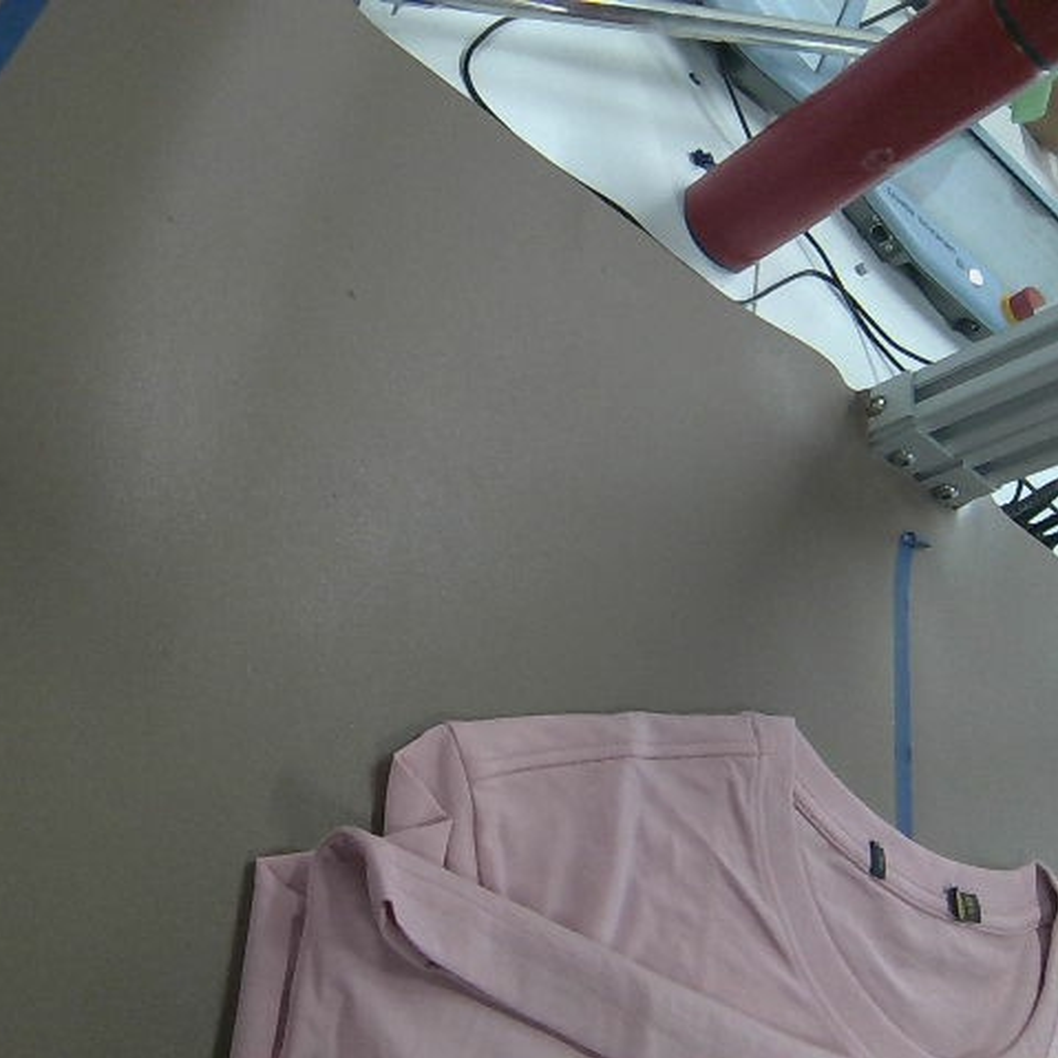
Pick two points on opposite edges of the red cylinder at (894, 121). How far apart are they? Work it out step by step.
Physical size ≈ 6.0 cm
Edge pixels: (853, 63), (918, 155)
Size in pixels = √((918 − 853)² + (155 − 63)²) = 113 px
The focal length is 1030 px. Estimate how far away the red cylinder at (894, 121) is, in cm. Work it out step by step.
Distance from the camera = focal length × physical size / size in pixels = 1030 × 6.0 / 113 = 54.7 cm
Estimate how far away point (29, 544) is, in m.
0.244
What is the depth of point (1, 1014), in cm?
20.9
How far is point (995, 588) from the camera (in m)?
0.488
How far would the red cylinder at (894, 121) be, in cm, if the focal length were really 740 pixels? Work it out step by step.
Distance from the camera = focal length × physical size / size in pixels = 740 × 6.0 / 113 = 39.3 cm
